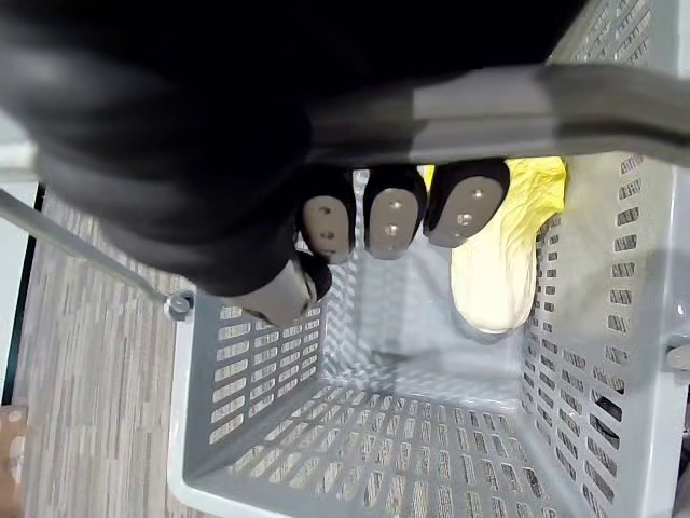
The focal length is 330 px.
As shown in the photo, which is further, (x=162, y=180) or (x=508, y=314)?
(x=508, y=314)

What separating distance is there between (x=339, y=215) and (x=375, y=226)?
0.041 ft

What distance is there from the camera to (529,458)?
0.247m

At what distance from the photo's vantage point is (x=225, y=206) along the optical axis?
0.054 metres

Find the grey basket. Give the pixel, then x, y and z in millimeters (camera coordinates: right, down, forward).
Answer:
[247,357], at (-74, 72, 271)

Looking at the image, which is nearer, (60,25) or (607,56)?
(60,25)

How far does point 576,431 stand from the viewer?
0.198 meters

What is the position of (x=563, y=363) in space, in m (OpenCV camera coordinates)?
(0.152, 0.061, 0.217)

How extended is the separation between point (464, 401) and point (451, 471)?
0.107 metres

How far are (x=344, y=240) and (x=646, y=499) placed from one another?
0.164 metres

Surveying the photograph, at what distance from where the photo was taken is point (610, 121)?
5.7cm

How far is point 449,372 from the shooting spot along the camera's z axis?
340 millimetres

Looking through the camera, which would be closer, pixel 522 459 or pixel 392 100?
pixel 392 100

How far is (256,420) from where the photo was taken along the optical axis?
0.905 feet

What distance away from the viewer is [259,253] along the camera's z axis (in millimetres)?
68

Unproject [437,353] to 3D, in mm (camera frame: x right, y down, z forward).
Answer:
(107, 86, 345)

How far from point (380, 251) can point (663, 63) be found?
5.48 inches

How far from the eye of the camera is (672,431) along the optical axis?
0.125 meters
